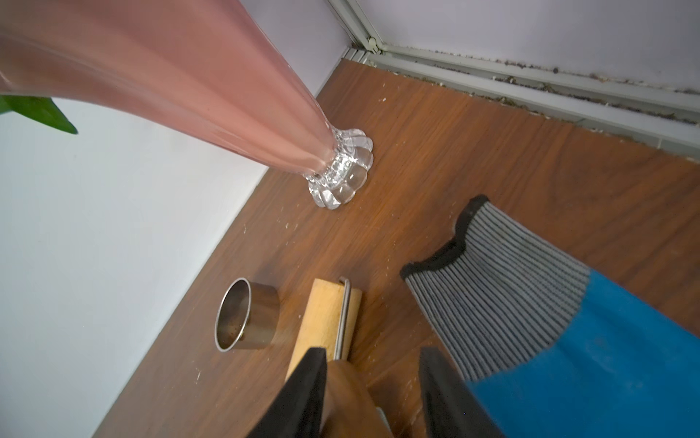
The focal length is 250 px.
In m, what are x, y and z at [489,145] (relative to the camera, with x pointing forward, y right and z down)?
(0.184, 0.096, -0.055)

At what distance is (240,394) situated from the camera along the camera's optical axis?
261 mm

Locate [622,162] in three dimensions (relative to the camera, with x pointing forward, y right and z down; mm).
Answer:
(131, 140, -31)

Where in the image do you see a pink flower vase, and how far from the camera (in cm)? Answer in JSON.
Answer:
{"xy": [340, 171], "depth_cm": 25.0}

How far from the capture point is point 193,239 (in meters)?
0.47

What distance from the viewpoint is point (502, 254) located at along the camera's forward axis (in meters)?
0.12

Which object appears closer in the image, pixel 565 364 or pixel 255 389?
pixel 565 364

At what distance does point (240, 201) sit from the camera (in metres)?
0.47

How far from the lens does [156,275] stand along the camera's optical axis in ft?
1.56

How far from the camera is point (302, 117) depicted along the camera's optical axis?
0.20 metres

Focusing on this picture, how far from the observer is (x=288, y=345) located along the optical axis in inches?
9.50

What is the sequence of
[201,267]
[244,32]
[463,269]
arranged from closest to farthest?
1. [463,269]
2. [244,32]
3. [201,267]

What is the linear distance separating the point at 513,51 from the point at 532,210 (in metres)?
0.17

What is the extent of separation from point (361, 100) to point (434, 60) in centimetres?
10.1

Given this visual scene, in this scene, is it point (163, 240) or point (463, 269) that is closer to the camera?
point (463, 269)

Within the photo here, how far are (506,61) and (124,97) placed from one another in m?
0.31

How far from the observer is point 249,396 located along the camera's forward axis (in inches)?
9.86

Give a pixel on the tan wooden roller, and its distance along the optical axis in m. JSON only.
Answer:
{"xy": [328, 318], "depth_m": 0.184}

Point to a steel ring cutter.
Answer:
(246, 320)

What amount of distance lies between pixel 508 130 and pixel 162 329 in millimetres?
645
